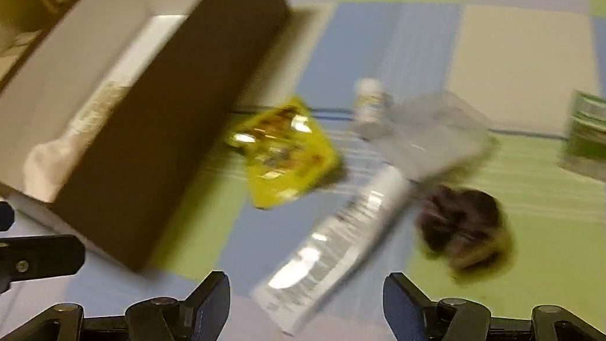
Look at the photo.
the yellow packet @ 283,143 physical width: 2.9 inches
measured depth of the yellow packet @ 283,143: 14.6 inches
